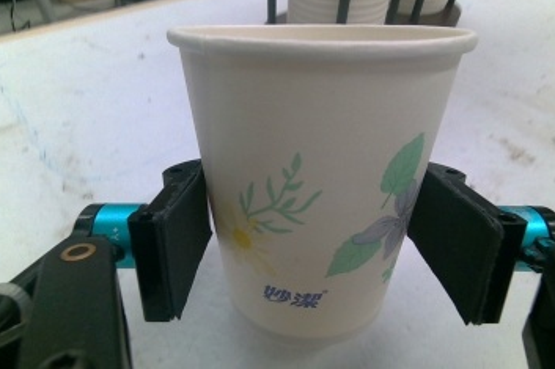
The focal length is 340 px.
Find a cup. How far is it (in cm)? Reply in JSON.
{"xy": [323, 171], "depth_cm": 6.7}
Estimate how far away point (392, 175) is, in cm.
7.2
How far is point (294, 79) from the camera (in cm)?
5.9
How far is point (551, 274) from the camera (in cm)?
6.2
